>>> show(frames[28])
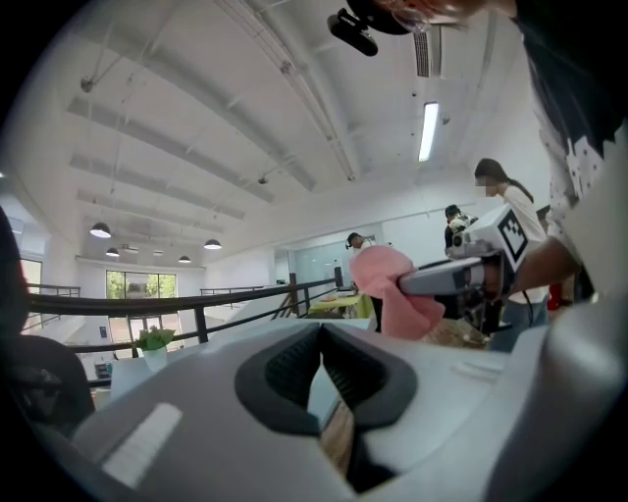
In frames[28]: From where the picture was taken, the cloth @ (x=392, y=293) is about 0.16 metres away.
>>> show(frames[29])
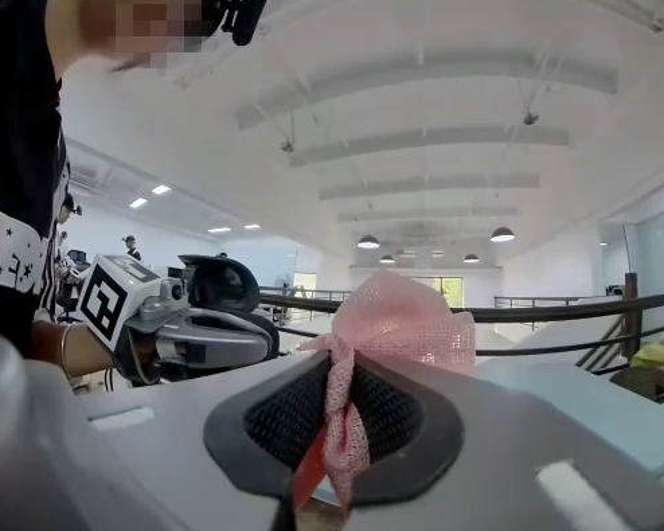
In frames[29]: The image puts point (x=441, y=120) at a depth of 2.70 metres.
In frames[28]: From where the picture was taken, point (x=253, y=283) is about 4.79 metres away.
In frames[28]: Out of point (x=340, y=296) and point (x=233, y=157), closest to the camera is point (x=340, y=296).
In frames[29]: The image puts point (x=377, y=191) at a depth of 4.95 metres.
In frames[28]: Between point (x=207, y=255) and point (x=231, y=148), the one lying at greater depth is point (x=207, y=255).
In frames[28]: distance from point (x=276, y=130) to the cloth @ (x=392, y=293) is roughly 3.33 metres
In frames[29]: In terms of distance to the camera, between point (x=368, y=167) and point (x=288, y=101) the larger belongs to point (x=368, y=167).
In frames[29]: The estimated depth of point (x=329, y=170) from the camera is 4.44 metres.
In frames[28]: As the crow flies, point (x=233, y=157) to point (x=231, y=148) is 0.28 metres.
